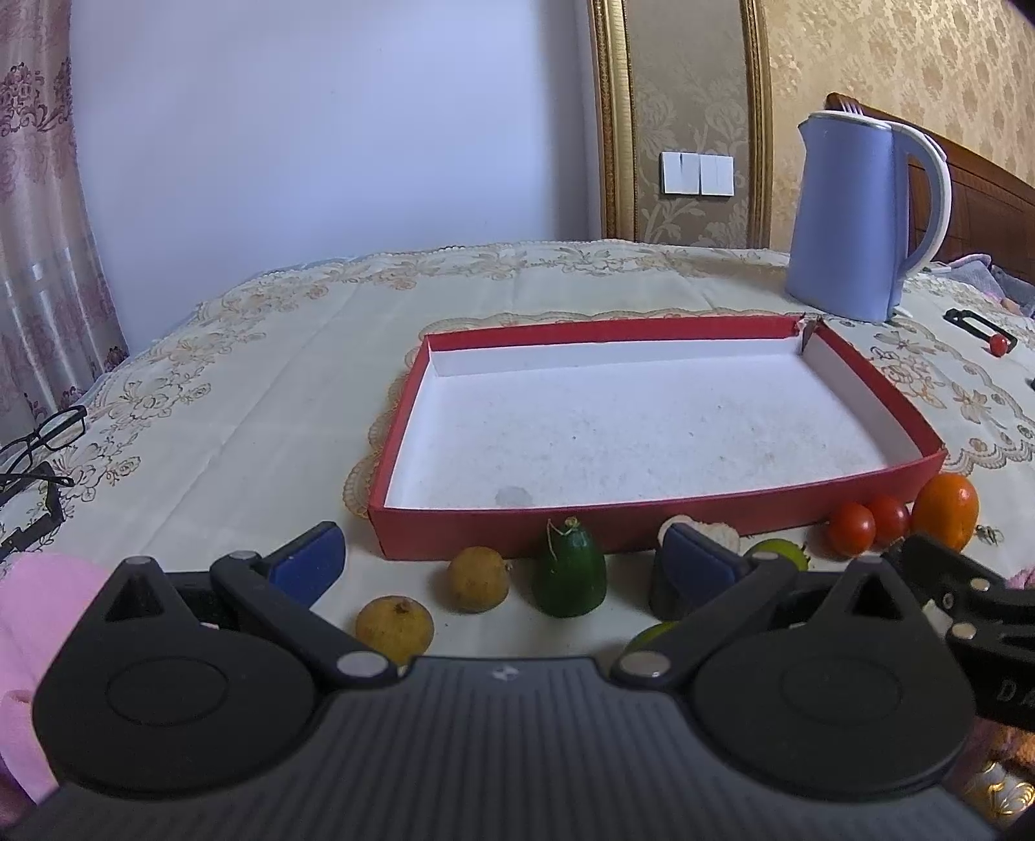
Which should a helper touch first if told to work through the objects from right to left in this photo, the blue kettle or the green fruit seen at column 569, row 582? The blue kettle.
If an object sitting exactly at the photo's centre swapped places with the blue kettle, which way would that object move, left or right? Right.
If the robot collected items in top-down order as shown in the photo, which of the green fruit seen at column 569, row 582 or the blue kettle would be collected later? The green fruit.
